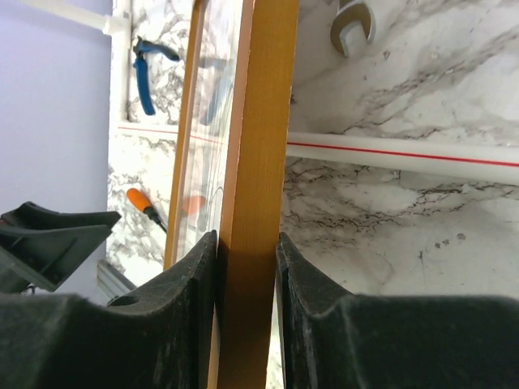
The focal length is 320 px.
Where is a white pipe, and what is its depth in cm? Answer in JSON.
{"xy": [492, 164], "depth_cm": 20.7}
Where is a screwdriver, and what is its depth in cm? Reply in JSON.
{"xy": [135, 196], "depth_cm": 60.3}
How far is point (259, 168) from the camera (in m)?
0.129
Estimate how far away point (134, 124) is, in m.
0.586
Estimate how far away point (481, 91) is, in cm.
23.2
